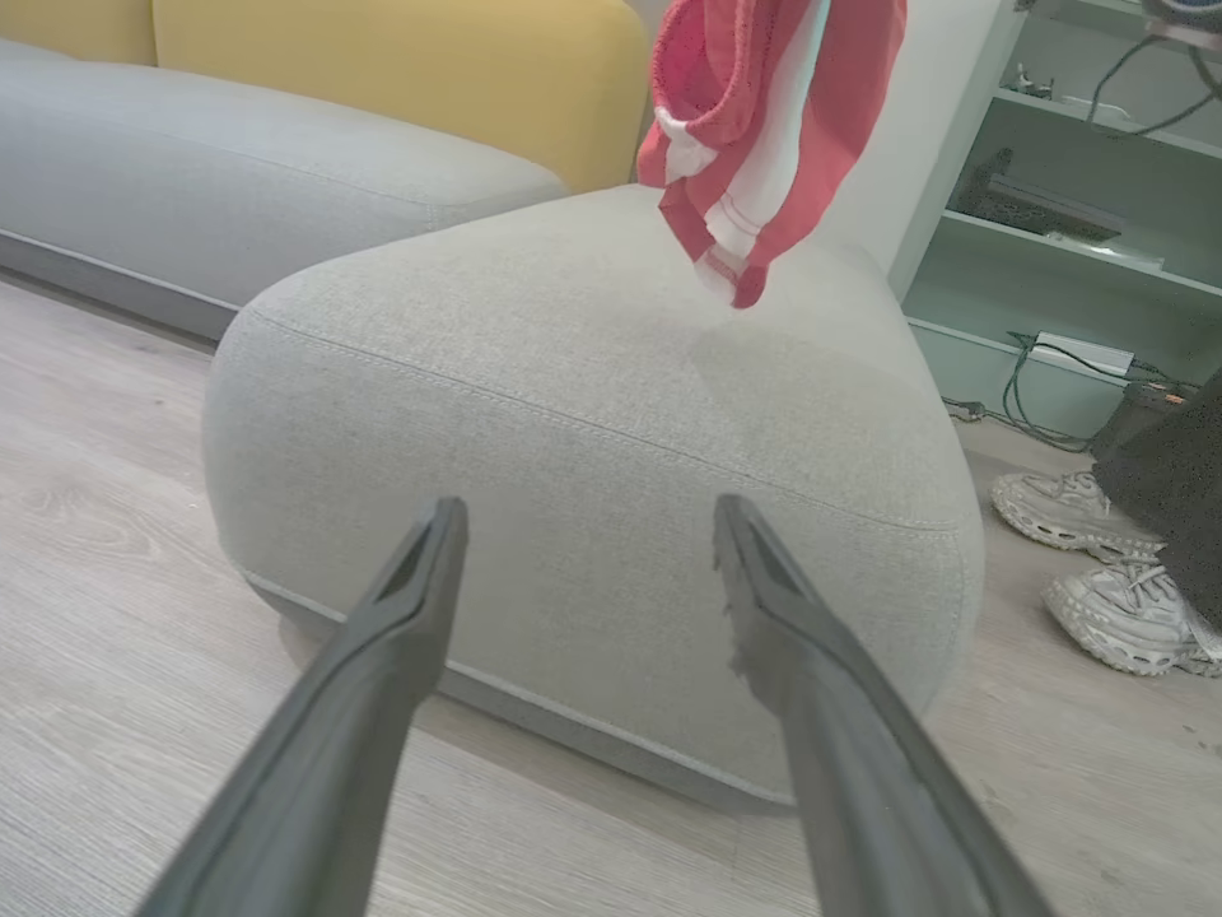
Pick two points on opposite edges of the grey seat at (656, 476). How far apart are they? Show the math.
Actual span ≈ 55.7 cm
Edge pixels: (248, 305), (978, 612)
Span in pixels = √((978 − 248)² + (612 − 305)²) = 792 px
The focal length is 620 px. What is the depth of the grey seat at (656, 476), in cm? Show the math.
Depth = focal length × actual span ÷ span in pixels = 620 × 55.7 ÷ 792 = 43.6 cm
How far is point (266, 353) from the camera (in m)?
0.461
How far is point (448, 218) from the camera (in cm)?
87.0
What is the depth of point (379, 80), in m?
1.406
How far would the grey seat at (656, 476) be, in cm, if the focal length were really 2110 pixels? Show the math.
Depth = focal length × actual span ÷ span in pixels = 2110 × 55.7 ÷ 792 = 148.4 cm
